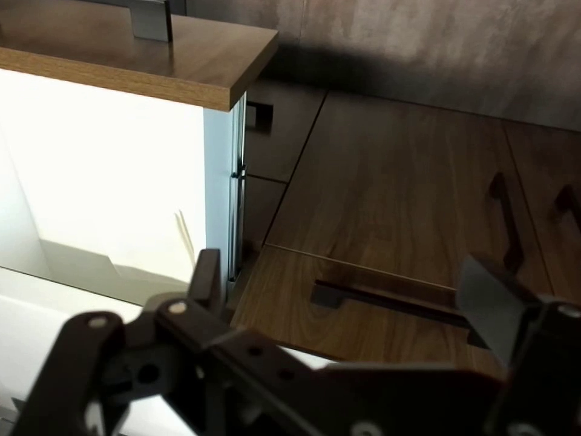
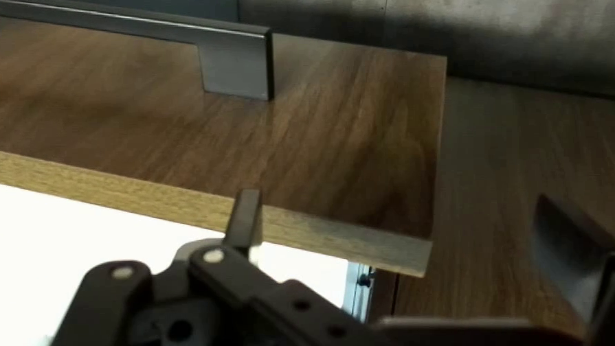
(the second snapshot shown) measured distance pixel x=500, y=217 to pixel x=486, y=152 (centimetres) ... 13.1
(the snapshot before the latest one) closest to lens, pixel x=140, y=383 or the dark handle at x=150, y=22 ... pixel x=140, y=383
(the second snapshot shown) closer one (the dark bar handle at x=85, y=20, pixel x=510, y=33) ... dark bar handle at x=85, y=20
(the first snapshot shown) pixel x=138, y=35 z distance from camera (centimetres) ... 37.6
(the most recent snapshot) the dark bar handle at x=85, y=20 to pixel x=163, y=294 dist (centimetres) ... 16.6
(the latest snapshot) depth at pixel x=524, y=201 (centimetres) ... 62.2
